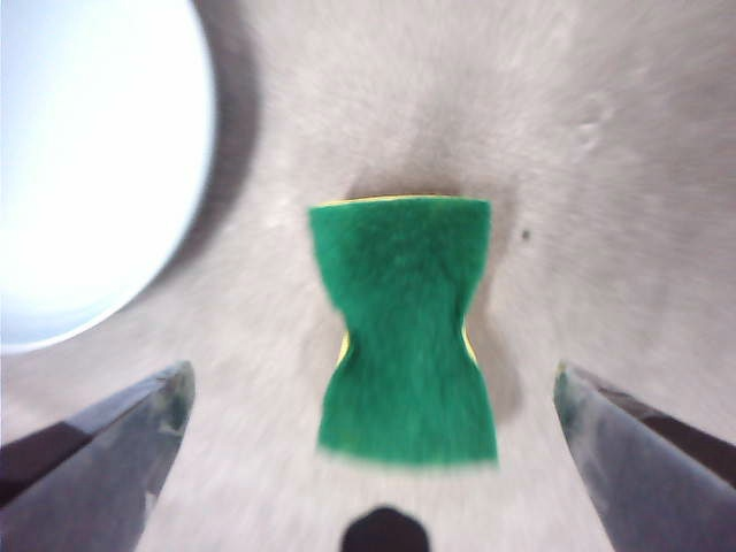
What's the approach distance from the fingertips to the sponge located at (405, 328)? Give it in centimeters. 6.1 centimeters
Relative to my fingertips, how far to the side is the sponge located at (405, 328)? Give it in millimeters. 11 millimeters right
